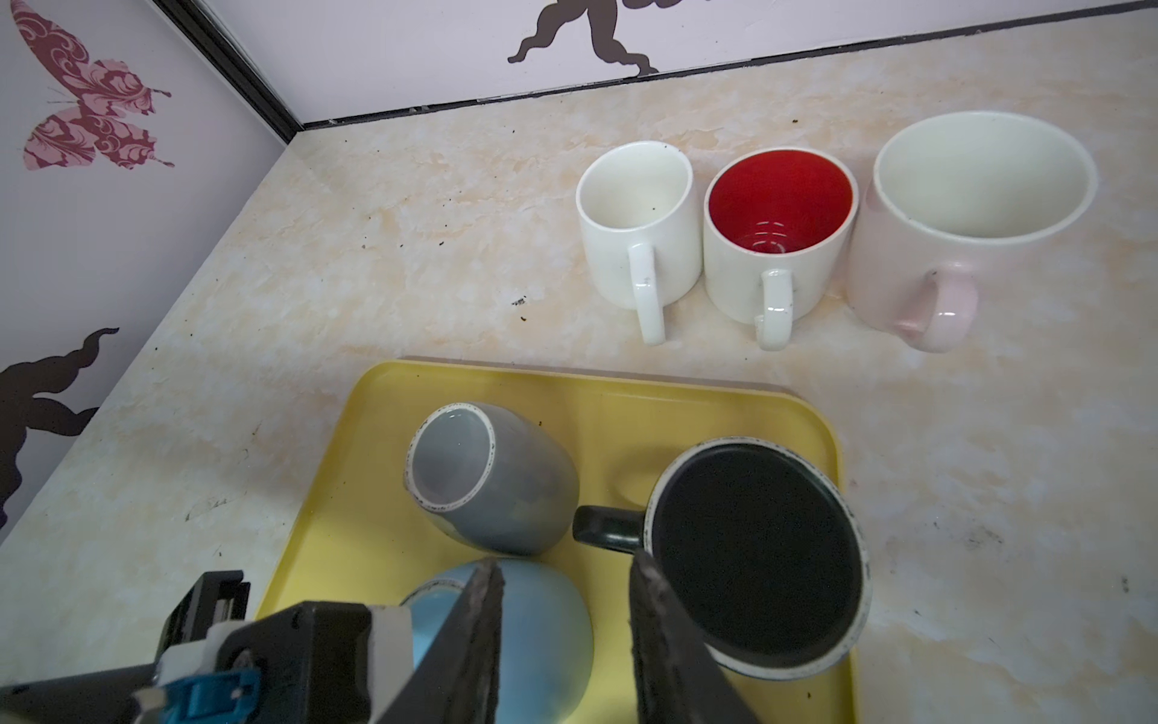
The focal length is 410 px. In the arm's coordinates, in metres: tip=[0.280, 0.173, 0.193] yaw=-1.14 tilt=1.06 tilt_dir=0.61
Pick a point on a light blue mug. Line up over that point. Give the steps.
Light blue mug: at (549, 644)
Spot straight below the gripper: (658, 609)
Gap right in the picture ≈ -0.046 m
Gap up in the picture ≈ -0.015 m
Picture right, in the arm's axes = (cos(yaw), sin(yaw)) = (cos(-1.14), sin(-1.14)) = (0.418, -0.909)
Picture up, in the arm's axes = (-sin(yaw), cos(yaw)) = (0.909, 0.418)
Move = gap right × picture right + gap up × picture up = -0.046 × (0.418, -0.909) + (-0.015) × (0.909, 0.418) = (-0.033, 0.036) m
New position = tip + move = (0.280, 0.173) + (-0.033, 0.036) = (0.247, 0.209) m
Distance to move = √((-0.033)² + 0.036²) = 0.049 m
Lined up already (within 0.02 m)? 0.049 ≥ 0.02, so no
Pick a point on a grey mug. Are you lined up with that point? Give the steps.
Grey mug: at (492, 481)
Spot straight below the gripper: (658, 609)
Gap right in the picture ≈ -0.063 m
Gap up in the picture ≈ 0.047 m
Picture right, in the arm's axes = (cos(yaw), sin(yaw)) = (cos(-1.14), sin(-1.14)) = (0.418, -0.909)
Picture up, in the arm's axes = (-sin(yaw), cos(yaw)) = (0.909, 0.418)
Move = gap right × picture right + gap up × picture up = -0.063 × (0.418, -0.909) + 0.047 × (0.909, 0.418) = (0.016, 0.077) m
New position = tip + move = (0.280, 0.173) + (0.016, 0.077) = (0.296, 0.250) m
Distance to move = √(0.016² + 0.077²) = 0.079 m
Lined up (within 0.02 m)? 0.079 ≥ 0.02, so no
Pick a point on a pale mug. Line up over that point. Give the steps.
Pale mug: at (983, 179)
Spot straight below the gripper: (658, 609)
Gap right in the picture ≈ 0.207 m
Gap up in the picture ≈ 0.187 m
Picture right, in the arm's axes = (cos(yaw), sin(yaw)) = (cos(-1.14), sin(-1.14)) = (0.418, -0.909)
Picture up, in the arm's axes = (-sin(yaw), cos(yaw)) = (0.909, 0.418)
Move = gap right × picture right + gap up × picture up = 0.207 × (0.418, -0.909) + 0.187 × (0.909, 0.418) = (0.257, -0.110) m
New position = tip + move = (0.280, 0.173) + (0.257, -0.110) = (0.537, 0.063) m
Distance to move = √(0.257² + (-0.110)²) = 0.280 m
Lined up already (within 0.02 m)? 0.280 ≥ 0.02, so no
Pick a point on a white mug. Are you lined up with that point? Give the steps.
White mug: at (637, 204)
Spot straight below the gripper: (658, 609)
Gap right in the picture ≈ 0.018 m (as if seen from straight overhead; perspective puts the point's pixel left of the landing spot)
Gap up in the picture ≈ 0.272 m
Picture right, in the arm's axes = (cos(yaw), sin(yaw)) = (cos(-1.14), sin(-1.14)) = (0.418, -0.909)
Picture up, in the arm's axes = (-sin(yaw), cos(yaw)) = (0.909, 0.418)
Move = gap right × picture right + gap up × picture up = 0.018 × (0.418, -0.909) + 0.272 × (0.909, 0.418) = (0.255, 0.097) m
New position = tip + move = (0.280, 0.173) + (0.255, 0.097) = (0.535, 0.270) m
Distance to move = √(0.255² + 0.097²) = 0.273 m
Lined up (within 0.02 m)? 0.273 ≥ 0.02, so no
